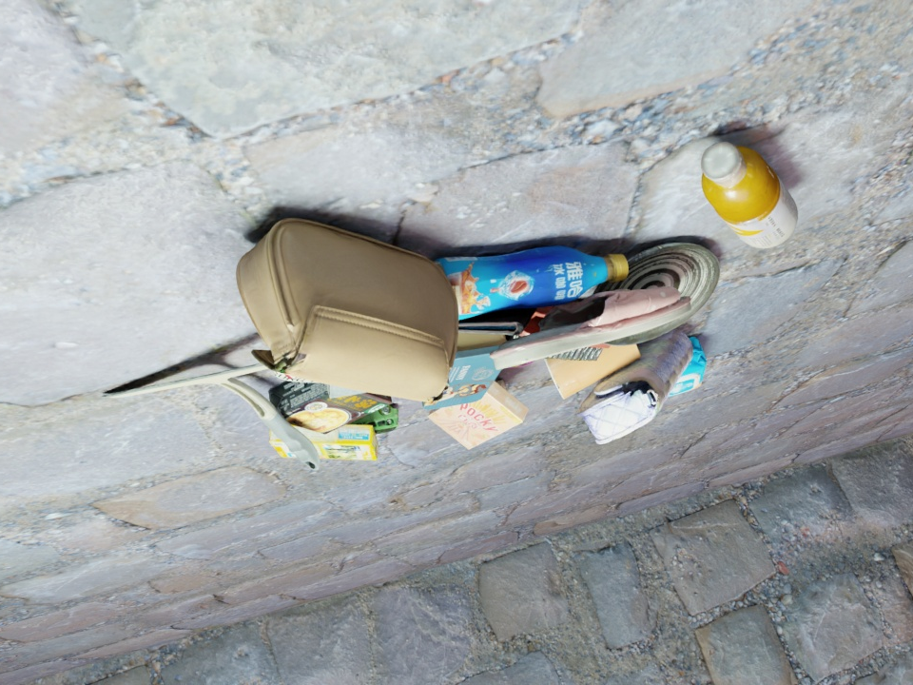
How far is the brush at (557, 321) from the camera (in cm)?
109.0
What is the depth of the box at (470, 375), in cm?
109.8
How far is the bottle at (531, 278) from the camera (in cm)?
91.9
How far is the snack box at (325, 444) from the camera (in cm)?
122.2
